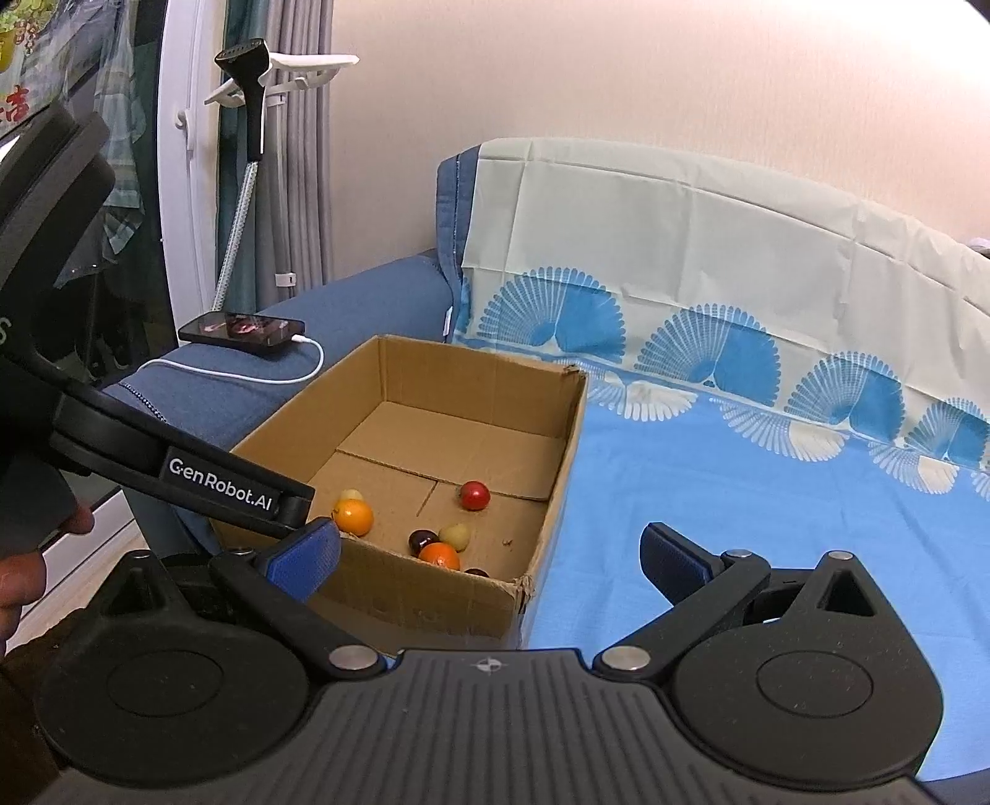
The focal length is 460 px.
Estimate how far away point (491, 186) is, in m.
0.796
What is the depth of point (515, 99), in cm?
84.0
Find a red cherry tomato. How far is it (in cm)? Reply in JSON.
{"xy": [476, 496], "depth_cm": 47.1}
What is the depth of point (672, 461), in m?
0.612
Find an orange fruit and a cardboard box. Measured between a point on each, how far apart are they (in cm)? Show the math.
Orange fruit: at (352, 515), depth: about 41.3 cm
Cardboard box: at (407, 420), depth: about 61.4 cm
Difference in the image plane: about 8.8 cm
Depth difference = 61.4 - 41.3 = 20.1 cm
Distance = sqrt(difference in the image plane^2 + depth difference^2) = sqrt(8.8^2 + 20.1^2) = 21.9 cm
